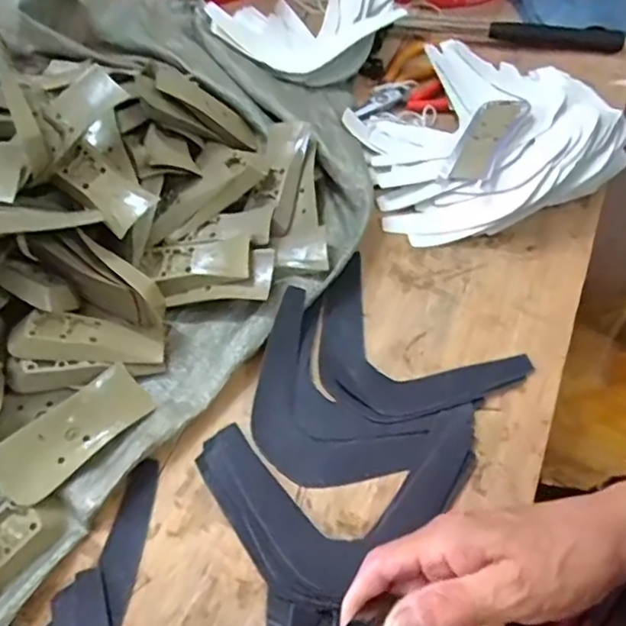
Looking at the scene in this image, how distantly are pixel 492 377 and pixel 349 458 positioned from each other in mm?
121

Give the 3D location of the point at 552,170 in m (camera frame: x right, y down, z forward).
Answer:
(0.191, -0.114, 0.474)

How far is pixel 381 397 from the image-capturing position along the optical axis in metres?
0.421

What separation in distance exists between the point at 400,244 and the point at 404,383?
0.129 metres

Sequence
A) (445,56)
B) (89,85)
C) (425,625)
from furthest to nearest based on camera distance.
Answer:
(445,56) > (89,85) > (425,625)

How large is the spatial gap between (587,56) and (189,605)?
627 millimetres

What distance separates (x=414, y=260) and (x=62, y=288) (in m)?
0.279

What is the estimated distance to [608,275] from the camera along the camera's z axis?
108.2 centimetres

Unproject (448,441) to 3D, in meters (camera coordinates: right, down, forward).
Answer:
(0.092, 0.088, 0.406)

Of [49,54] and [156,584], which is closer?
[156,584]

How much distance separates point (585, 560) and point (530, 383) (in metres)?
0.180

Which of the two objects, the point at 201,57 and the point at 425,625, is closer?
the point at 425,625

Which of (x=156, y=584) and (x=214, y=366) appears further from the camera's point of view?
(x=214, y=366)

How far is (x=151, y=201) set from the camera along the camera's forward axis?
0.466 metres

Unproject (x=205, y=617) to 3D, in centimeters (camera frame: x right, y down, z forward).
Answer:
(-6.5, 18.4, 35.9)

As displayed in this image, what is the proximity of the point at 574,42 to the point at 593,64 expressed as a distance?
3.3cm

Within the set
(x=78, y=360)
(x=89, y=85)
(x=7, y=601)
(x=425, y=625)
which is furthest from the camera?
(x=89, y=85)

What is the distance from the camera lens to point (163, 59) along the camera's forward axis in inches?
24.33

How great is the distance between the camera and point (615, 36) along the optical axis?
0.620 m

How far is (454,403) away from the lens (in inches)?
16.51

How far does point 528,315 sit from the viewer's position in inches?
18.18

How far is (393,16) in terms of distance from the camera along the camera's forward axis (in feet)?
1.918

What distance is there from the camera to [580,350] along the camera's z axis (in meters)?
1.019
